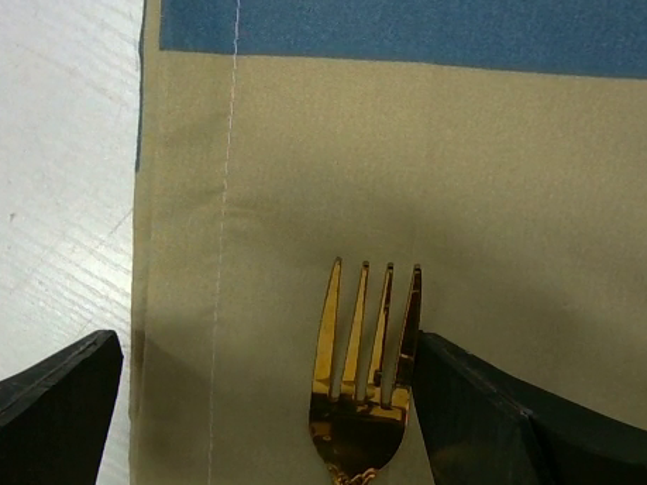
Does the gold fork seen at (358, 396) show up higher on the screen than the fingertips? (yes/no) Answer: No.
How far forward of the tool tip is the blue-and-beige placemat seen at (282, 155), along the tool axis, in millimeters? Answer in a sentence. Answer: For the fingertips to be even with the blue-and-beige placemat seen at (282, 155), the arm must advance 37 mm.
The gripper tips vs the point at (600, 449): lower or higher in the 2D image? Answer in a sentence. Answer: The gripper tips are higher in the 2D image.
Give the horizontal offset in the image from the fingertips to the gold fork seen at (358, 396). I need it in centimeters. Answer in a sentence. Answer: For the fingers to line up with the gold fork seen at (358, 396), the hand should shift 2.6 cm to the right.
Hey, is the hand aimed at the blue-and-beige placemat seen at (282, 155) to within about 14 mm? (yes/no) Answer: no
